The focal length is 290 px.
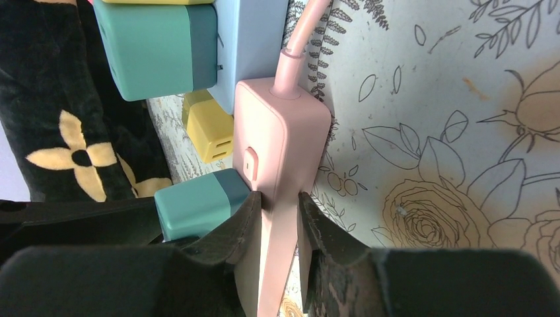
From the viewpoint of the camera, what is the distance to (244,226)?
9.3cm

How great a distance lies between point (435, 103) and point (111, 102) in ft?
1.59

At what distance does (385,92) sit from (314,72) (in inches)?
1.49

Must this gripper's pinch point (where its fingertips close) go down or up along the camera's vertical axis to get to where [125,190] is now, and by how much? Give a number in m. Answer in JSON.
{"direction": "down", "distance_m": 0.026}

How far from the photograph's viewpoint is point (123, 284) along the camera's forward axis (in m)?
0.03

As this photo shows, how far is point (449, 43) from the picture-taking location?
0.262 ft

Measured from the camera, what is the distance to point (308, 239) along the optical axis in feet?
0.28

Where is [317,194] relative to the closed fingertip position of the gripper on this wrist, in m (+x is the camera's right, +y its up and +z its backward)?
(0.020, 0.001, -0.005)

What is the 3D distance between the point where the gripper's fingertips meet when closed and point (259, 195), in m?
0.02

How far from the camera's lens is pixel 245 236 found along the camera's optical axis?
85mm

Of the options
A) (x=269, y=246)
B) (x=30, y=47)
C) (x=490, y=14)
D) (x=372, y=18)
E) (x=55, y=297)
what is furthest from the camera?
(x=30, y=47)

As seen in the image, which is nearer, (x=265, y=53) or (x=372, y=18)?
(x=372, y=18)

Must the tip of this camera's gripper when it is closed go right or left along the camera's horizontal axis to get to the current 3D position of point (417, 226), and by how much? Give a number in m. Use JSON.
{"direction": "right", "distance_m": 0.052}

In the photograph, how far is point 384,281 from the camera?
0.104 feet

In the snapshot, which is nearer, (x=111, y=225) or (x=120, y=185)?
(x=111, y=225)

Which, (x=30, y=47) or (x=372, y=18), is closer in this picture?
(x=372, y=18)

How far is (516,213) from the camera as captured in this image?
7.9 cm

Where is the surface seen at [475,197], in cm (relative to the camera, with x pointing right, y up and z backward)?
(5.9, -1.1, -8.6)

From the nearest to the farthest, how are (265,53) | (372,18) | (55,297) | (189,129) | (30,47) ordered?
(55,297)
(372,18)
(265,53)
(189,129)
(30,47)

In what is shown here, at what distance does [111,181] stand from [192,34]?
1.262 feet

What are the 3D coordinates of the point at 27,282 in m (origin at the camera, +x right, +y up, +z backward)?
(-0.028, -0.013, -0.031)

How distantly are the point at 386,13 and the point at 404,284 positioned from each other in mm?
90

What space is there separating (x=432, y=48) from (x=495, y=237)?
0.06 meters

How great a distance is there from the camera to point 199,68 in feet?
0.45

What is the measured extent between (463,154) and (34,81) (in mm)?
530

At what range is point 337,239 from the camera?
8.2 cm

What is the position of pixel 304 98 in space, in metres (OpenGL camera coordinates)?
(0.010, 0.028, -0.125)
